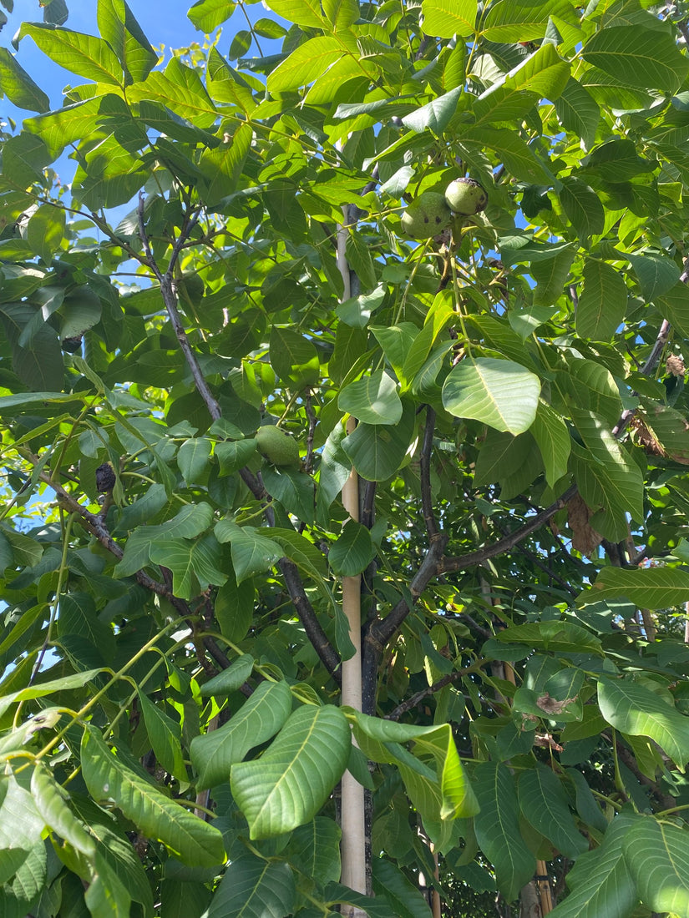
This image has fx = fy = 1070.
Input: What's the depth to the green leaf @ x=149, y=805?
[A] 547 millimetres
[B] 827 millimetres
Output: B
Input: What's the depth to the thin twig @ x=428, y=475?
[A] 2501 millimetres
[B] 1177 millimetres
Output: B
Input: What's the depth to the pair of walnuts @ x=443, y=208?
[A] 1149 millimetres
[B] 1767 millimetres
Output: A
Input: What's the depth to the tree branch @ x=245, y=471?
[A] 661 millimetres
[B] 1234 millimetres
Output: B
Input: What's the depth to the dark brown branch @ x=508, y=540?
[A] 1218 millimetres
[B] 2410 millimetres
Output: A
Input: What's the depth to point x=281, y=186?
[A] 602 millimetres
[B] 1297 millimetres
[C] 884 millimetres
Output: B
